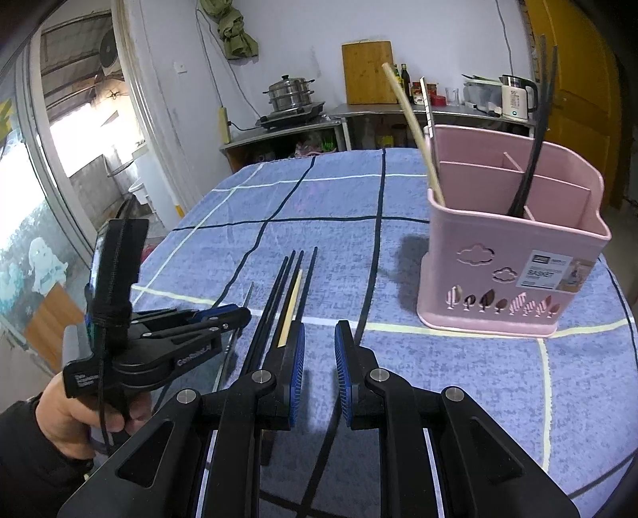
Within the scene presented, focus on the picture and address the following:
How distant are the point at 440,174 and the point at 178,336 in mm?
209

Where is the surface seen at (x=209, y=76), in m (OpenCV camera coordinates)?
(-0.640, -1.137, 1.018)

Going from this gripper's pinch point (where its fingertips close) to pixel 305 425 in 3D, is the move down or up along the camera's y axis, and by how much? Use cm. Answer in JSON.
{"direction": "down", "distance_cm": 7.6}

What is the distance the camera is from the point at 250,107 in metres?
1.419

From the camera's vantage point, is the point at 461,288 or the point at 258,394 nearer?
the point at 258,394

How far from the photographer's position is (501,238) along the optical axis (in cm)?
11.3

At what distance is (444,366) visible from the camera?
0.156 metres

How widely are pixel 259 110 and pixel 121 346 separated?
1822mm

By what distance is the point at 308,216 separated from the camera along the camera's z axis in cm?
35.2

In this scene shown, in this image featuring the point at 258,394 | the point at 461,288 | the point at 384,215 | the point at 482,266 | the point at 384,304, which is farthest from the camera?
the point at 384,215

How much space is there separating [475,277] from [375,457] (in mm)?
137

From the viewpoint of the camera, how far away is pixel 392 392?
70 mm

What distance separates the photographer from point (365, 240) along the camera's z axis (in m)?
0.284

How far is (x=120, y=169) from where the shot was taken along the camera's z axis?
213.7 cm

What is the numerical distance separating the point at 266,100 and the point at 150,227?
190.2 centimetres

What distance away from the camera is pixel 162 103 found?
0.837 m

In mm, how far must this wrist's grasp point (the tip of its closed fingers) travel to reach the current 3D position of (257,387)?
62

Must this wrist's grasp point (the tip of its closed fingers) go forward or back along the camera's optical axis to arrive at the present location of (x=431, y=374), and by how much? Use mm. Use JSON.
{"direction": "forward", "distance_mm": 25}

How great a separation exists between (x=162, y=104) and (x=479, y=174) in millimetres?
1365

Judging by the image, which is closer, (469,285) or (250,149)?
(469,285)

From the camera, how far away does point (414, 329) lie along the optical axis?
0.187 meters

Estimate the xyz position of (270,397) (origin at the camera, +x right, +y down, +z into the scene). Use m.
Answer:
(-0.015, 0.041, 0.069)

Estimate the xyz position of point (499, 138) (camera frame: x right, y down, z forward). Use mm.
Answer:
(151, -108, 140)

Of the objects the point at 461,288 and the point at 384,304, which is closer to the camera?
the point at 461,288

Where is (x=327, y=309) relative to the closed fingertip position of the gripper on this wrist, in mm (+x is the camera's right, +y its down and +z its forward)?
(9, 1, 95)

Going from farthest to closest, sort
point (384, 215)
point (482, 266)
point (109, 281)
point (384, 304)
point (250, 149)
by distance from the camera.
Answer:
point (250, 149) → point (384, 215) → point (384, 304) → point (482, 266) → point (109, 281)

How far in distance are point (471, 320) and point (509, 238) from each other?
84 millimetres
